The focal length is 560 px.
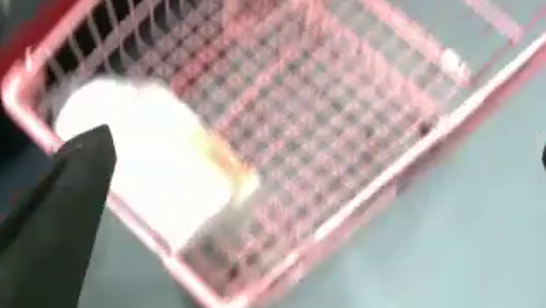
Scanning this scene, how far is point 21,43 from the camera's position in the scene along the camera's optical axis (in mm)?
819

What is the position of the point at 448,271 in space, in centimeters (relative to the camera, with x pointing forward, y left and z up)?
(119.6, -38.0, -25.2)

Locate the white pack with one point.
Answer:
(145,157)

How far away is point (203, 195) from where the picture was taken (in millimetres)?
525

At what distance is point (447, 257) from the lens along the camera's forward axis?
1.20 m

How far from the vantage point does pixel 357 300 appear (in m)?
1.17

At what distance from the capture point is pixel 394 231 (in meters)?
1.21

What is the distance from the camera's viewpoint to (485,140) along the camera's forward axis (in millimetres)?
1249

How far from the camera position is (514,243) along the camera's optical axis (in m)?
1.22

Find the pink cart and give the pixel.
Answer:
[491,97]

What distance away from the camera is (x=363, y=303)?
1.17 metres
